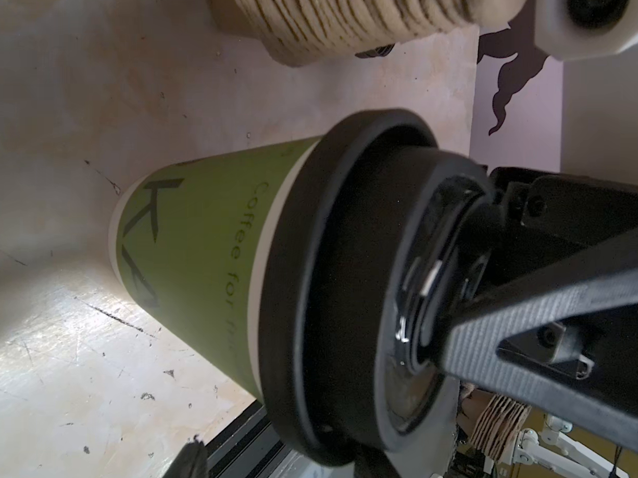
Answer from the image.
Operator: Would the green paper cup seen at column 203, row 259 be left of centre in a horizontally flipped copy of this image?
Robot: No.
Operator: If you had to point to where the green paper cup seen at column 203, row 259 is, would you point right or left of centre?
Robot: Left.
